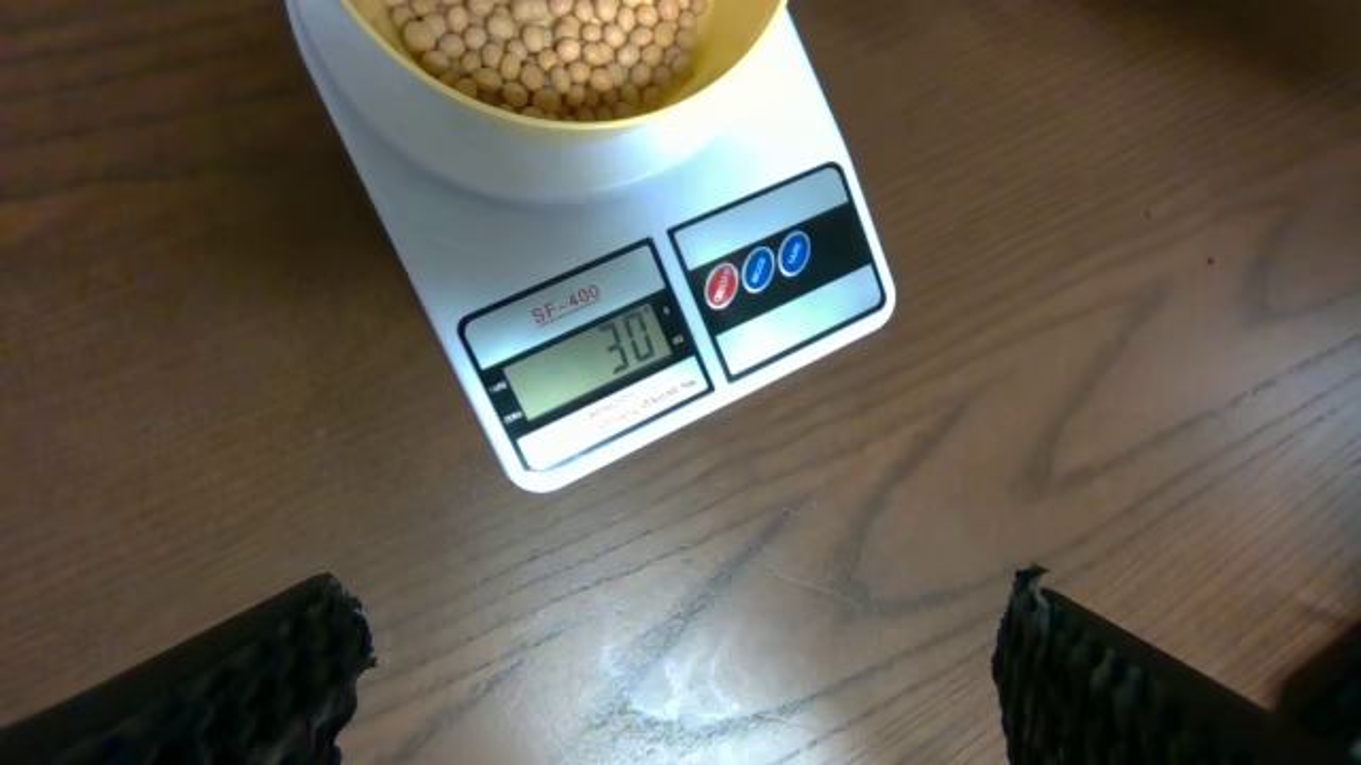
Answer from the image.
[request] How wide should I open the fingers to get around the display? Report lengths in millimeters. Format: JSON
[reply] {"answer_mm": 19}
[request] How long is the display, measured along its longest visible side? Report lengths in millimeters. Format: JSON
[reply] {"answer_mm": 50}
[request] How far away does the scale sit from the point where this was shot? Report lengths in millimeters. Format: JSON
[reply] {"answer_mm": 223}
